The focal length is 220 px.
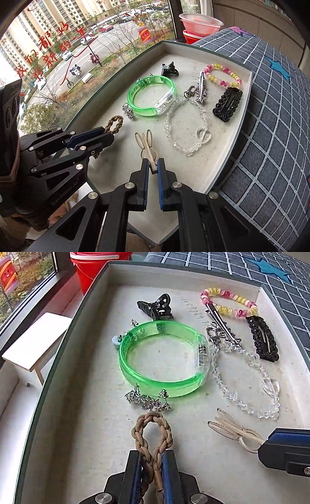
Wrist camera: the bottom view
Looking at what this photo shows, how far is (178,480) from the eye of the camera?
88 mm

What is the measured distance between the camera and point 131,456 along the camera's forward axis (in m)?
0.111

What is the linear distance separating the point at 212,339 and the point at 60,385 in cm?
14.4

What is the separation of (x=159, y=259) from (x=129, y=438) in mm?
316

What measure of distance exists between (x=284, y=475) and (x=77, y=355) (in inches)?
7.46

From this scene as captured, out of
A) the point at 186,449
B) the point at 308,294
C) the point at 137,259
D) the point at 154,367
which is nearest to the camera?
the point at 186,449

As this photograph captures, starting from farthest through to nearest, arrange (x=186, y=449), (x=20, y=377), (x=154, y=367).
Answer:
1. (x=20, y=377)
2. (x=154, y=367)
3. (x=186, y=449)

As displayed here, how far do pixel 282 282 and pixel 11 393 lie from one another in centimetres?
100.7

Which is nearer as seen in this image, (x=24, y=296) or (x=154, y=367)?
(x=154, y=367)

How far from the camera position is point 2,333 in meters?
0.748

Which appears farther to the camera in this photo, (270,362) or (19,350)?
(19,350)

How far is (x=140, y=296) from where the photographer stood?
0.251 m

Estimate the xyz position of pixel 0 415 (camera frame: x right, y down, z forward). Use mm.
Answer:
(-632, 134, 717)

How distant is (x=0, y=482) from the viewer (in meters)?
0.570

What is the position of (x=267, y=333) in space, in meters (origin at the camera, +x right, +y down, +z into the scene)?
(0.125, -0.053, 0.218)

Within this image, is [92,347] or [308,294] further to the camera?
[308,294]

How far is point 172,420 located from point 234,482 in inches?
2.46

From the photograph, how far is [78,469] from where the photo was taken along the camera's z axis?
124mm

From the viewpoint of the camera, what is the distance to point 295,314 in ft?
0.940

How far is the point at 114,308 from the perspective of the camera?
23.1cm

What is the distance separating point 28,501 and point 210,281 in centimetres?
29.4

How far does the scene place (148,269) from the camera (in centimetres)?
25.3

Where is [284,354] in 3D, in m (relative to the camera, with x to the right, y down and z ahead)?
(0.138, -0.028, 0.202)
